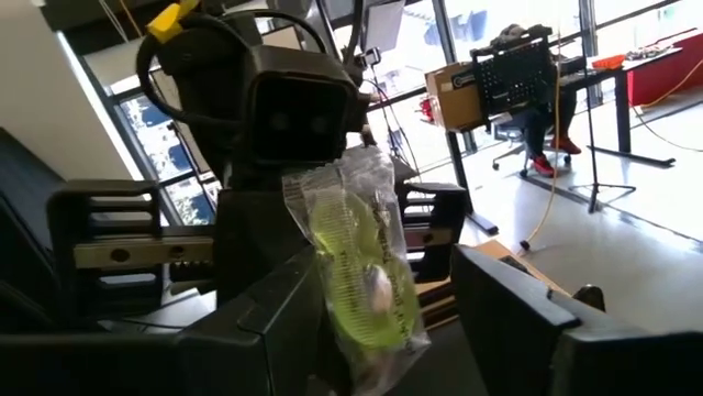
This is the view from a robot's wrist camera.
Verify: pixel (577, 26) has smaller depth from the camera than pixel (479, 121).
No
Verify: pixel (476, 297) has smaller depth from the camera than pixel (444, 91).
Yes
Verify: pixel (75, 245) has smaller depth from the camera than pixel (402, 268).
No
